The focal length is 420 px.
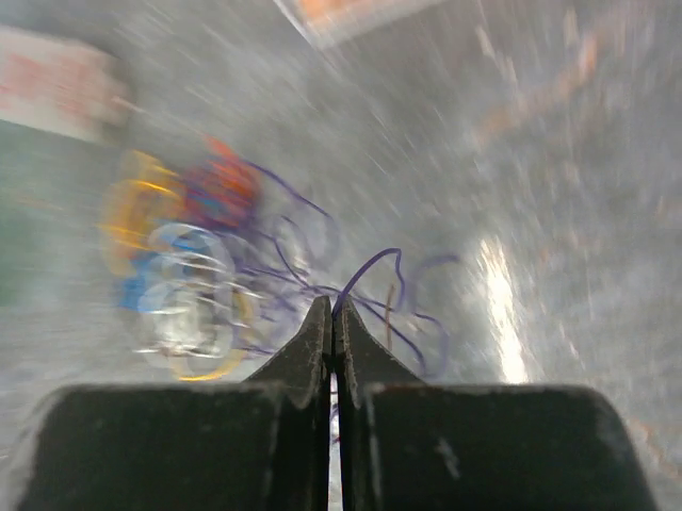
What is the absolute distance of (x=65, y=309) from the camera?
364 mm

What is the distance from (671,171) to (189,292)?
1.089 ft

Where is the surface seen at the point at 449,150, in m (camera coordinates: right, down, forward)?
(0.071, -0.068, 0.268)

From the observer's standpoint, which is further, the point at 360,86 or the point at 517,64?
the point at 360,86

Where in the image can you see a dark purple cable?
(373,261)

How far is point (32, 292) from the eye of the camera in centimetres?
37.3

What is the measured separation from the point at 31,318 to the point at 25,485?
435 millimetres

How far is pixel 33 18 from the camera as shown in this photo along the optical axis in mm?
348

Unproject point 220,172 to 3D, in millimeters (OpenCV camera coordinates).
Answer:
(-90, -63, 313)

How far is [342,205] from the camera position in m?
0.29

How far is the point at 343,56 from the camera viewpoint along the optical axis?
0.28 meters

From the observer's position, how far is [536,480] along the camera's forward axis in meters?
0.03

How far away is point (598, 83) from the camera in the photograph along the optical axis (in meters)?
0.24

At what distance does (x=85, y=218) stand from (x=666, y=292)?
42.5 centimetres

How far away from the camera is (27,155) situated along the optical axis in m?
0.36

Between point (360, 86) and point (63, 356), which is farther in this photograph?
point (63, 356)

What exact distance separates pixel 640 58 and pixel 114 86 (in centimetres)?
35.9

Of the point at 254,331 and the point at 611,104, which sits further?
the point at 254,331
